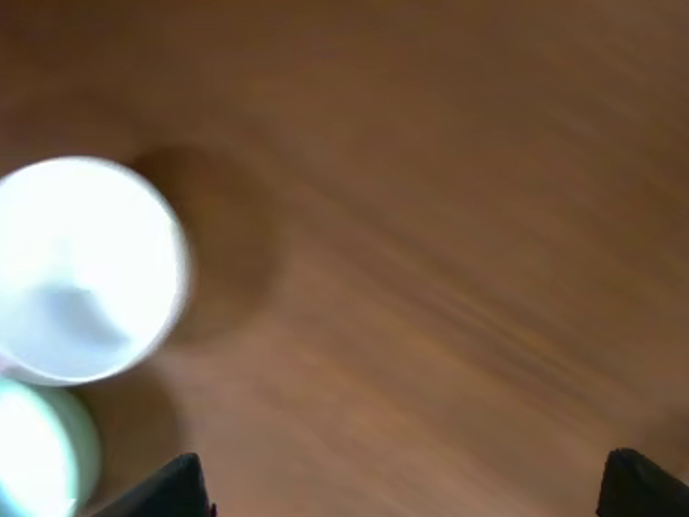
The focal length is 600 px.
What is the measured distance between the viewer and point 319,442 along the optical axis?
14.25 inches

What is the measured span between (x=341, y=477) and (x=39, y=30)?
0.331 meters

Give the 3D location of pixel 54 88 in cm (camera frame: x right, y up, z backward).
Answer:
(-17.7, 10.4, -38.9)

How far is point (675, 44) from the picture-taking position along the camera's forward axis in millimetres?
340

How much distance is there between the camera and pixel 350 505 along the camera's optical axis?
359 mm

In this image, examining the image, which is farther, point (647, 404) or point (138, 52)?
point (138, 52)

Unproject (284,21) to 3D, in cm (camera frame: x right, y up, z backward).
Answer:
(-3.5, 14.4, -37.2)

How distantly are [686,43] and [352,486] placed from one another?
1.103 feet

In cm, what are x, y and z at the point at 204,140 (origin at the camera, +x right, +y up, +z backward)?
(-8.4, 7.2, -37.6)

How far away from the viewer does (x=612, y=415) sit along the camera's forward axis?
33.9 centimetres

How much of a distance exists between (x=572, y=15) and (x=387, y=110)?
0.414 feet

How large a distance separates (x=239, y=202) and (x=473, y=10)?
18.4cm

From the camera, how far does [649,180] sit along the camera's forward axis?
340 mm

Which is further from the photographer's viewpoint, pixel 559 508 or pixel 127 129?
pixel 127 129

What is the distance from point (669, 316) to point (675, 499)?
0.310 meters

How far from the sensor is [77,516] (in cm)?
37.7

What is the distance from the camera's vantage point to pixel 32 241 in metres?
0.380

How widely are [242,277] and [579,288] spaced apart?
204mm

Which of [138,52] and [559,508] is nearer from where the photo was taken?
[559,508]

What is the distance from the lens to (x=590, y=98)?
34.6cm

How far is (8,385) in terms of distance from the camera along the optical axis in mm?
362
